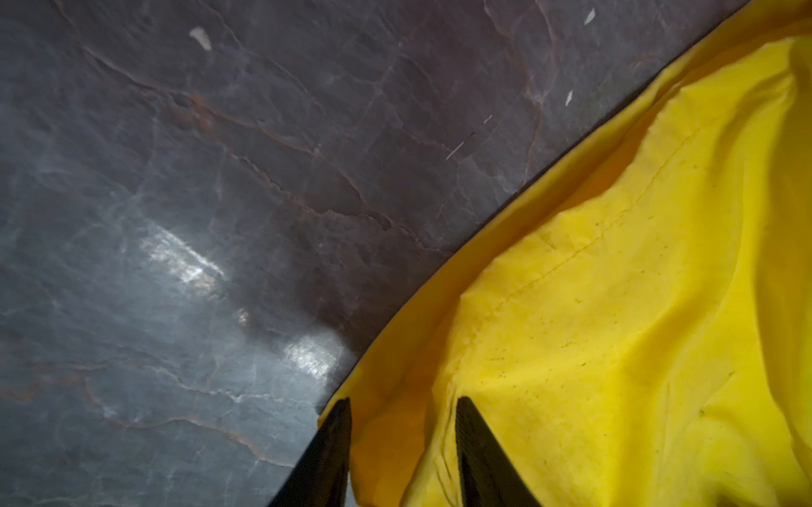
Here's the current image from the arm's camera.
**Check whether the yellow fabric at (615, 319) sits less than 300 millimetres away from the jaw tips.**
Yes

